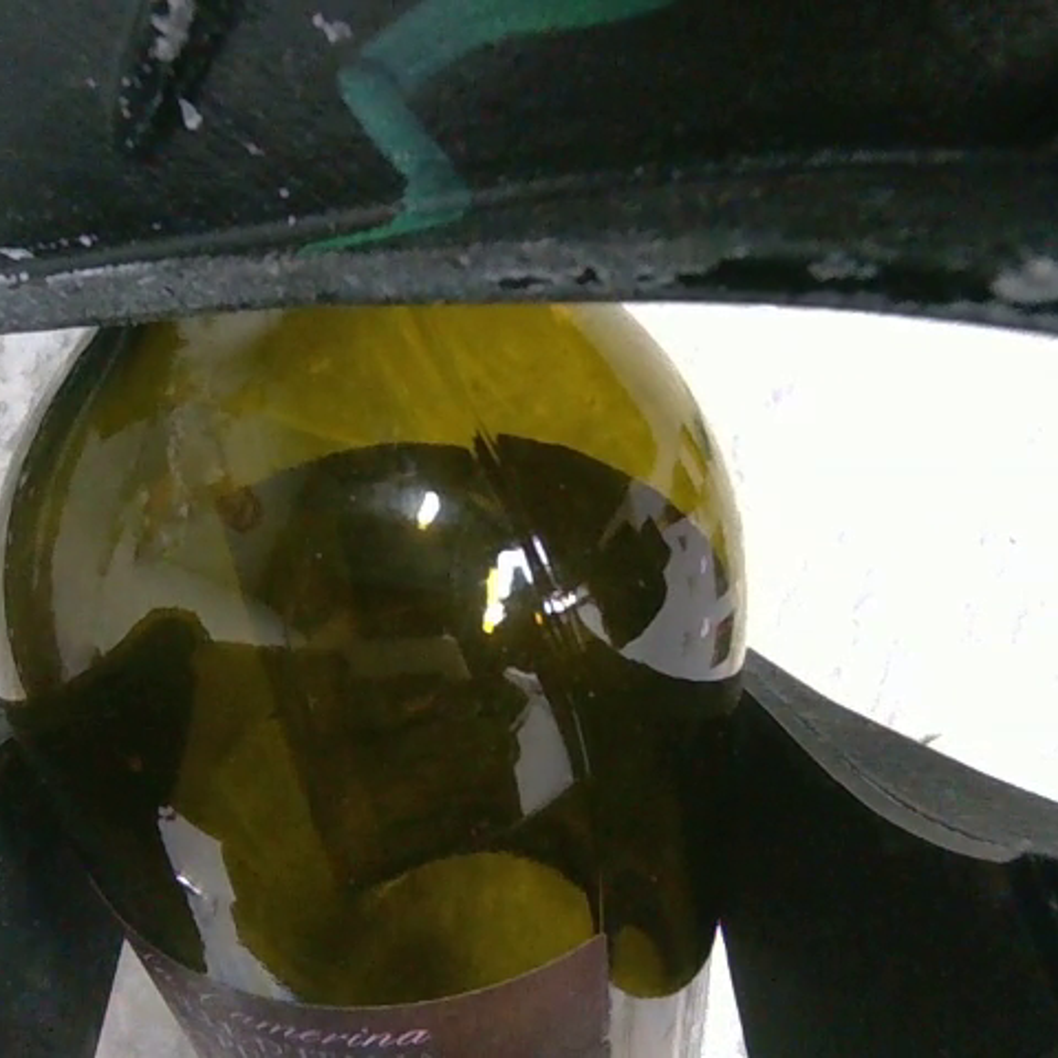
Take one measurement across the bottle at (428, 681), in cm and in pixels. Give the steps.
True size ~ 6.9 cm
Edge pixels: (5, 681), (735, 681)
Apparent size = 735 - 5 = 730 px
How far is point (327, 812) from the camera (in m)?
0.076
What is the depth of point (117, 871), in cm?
8.6
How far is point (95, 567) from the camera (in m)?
0.080
